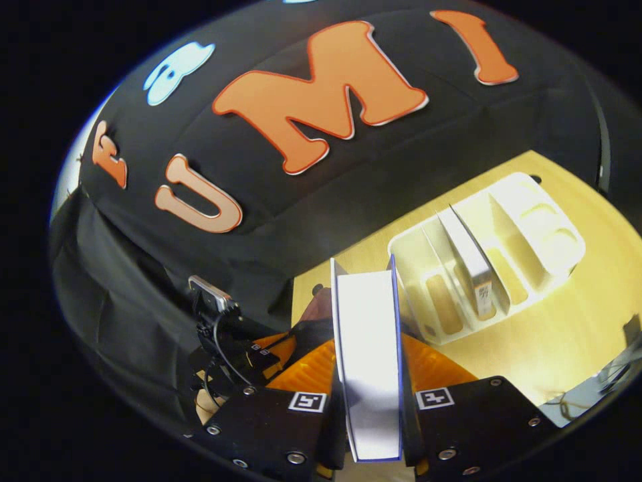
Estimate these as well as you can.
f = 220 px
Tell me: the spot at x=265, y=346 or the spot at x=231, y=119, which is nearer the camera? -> the spot at x=265, y=346
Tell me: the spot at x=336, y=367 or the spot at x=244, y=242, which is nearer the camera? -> the spot at x=336, y=367
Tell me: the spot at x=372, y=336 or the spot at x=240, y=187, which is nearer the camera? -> the spot at x=372, y=336
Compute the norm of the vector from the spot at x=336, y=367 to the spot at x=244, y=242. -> 62.4 centimetres
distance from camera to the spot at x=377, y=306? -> 11.3 centimetres
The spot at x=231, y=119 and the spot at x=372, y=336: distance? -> 46.9 centimetres
